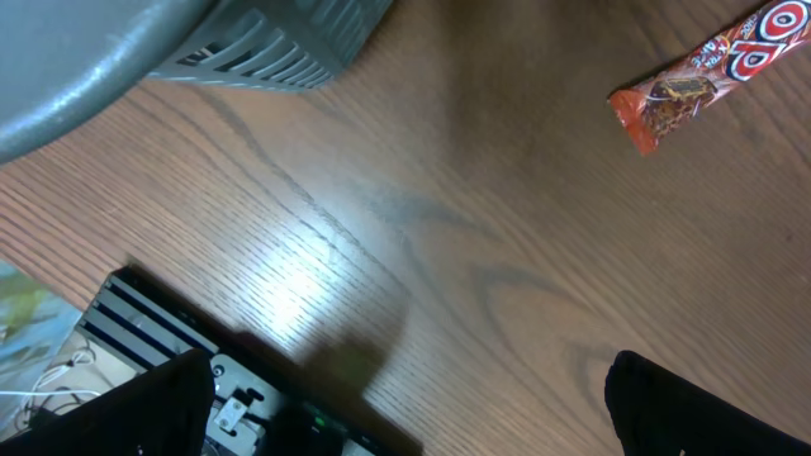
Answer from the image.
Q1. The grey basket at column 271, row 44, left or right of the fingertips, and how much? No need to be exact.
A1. Left by 5cm.

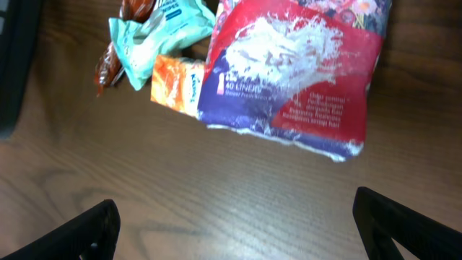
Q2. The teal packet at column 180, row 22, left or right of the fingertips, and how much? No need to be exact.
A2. Left by 5cm.

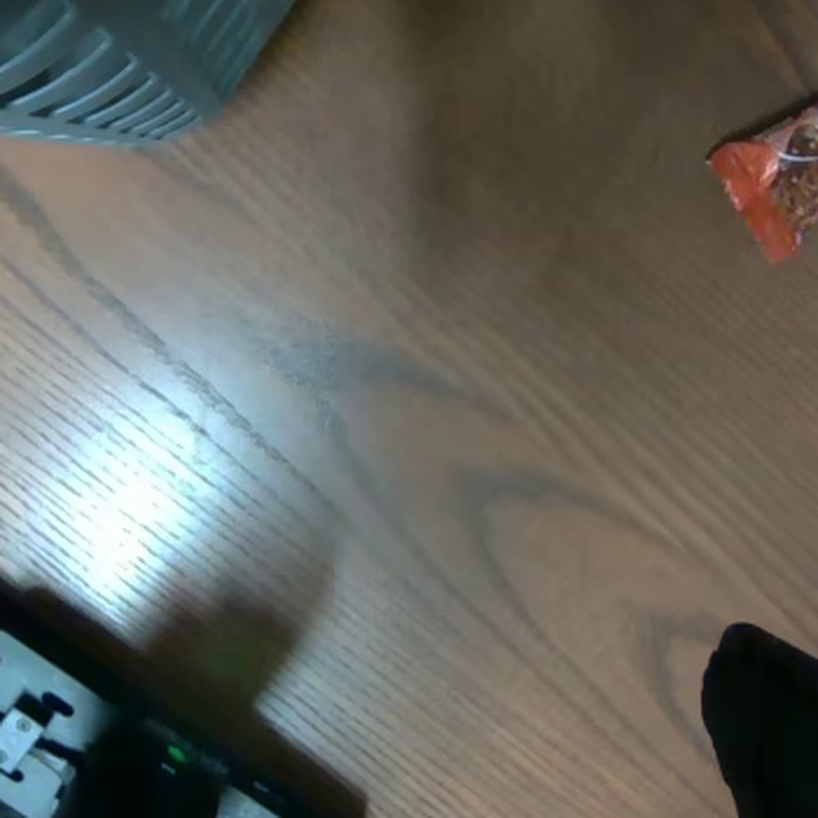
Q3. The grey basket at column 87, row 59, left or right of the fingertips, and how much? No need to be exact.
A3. Left by 5cm.

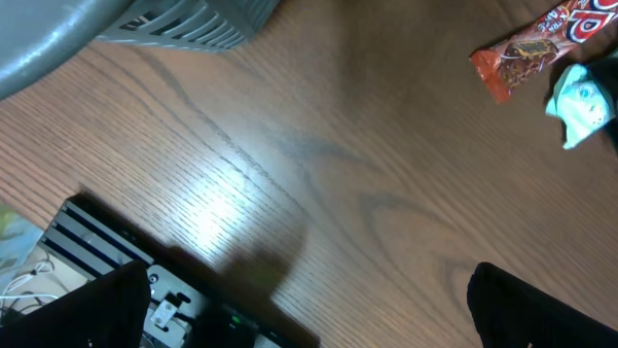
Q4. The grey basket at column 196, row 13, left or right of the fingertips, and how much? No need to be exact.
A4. Left by 5cm.

